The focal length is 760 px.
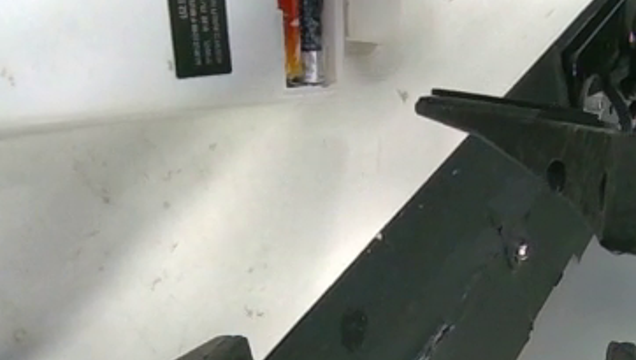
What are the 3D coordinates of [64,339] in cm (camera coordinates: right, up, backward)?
(-5.7, -3.7, -18.3)

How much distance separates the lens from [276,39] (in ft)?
0.667

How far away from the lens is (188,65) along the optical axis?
0.599ft

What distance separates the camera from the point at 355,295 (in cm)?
27.0

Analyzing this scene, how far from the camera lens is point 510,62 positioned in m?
0.349

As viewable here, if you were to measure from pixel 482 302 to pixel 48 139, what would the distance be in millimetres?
224

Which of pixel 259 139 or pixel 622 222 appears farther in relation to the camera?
pixel 259 139

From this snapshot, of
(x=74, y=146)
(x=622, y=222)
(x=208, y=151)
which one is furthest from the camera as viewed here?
(x=208, y=151)

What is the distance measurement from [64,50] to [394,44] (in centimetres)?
14.1

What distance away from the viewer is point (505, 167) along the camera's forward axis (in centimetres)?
35.3

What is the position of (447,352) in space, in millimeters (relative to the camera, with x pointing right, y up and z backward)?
(56, -75, -323)

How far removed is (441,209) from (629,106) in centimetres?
22.1

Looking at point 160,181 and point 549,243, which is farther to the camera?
point 549,243

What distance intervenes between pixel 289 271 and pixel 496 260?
14.5 cm

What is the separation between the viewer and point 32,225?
0.176m

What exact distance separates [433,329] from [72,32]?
20.0cm

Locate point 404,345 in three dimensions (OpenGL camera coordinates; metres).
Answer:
(0.035, -0.066, -0.297)

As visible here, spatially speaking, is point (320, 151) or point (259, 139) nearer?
point (259, 139)

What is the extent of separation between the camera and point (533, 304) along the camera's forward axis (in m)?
0.391

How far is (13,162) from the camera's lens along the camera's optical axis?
17.2 centimetres

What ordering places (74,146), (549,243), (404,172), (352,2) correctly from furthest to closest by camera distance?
(549,243) > (404,172) > (352,2) > (74,146)

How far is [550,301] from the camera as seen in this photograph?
415 mm

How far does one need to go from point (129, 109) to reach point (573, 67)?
28.9 cm
